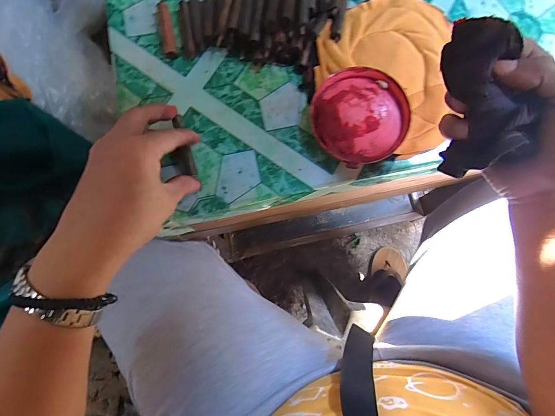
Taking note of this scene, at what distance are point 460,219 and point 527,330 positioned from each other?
0.705 feet

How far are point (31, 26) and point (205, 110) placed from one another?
0.375 m

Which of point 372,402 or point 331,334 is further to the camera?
point 331,334

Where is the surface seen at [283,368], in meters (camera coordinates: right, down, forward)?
(0.007, 0.177, 0.374)

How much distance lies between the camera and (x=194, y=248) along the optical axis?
44.0 centimetres

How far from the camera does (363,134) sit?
331 mm

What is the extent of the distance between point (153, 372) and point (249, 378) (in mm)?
101

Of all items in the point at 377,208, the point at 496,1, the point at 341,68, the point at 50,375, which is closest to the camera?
the point at 50,375

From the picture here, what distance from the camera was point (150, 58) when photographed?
0.361m

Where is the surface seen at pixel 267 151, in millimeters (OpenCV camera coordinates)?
(-10, -57, 340)

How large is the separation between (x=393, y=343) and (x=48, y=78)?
60.1 cm

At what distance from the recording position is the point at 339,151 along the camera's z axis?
32.8 centimetres

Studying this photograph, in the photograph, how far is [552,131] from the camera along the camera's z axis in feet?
0.695

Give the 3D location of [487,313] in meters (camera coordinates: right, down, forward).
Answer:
(0.234, 0.118, 0.377)

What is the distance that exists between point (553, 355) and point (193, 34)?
0.431m

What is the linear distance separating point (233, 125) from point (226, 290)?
198 millimetres

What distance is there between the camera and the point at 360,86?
0.341m

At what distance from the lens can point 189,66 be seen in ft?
1.180

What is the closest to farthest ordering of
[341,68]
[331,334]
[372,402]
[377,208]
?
[372,402]
[341,68]
[331,334]
[377,208]

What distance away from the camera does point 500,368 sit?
354mm

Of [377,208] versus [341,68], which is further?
[377,208]

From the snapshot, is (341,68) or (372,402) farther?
(341,68)

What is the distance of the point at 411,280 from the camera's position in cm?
46.6
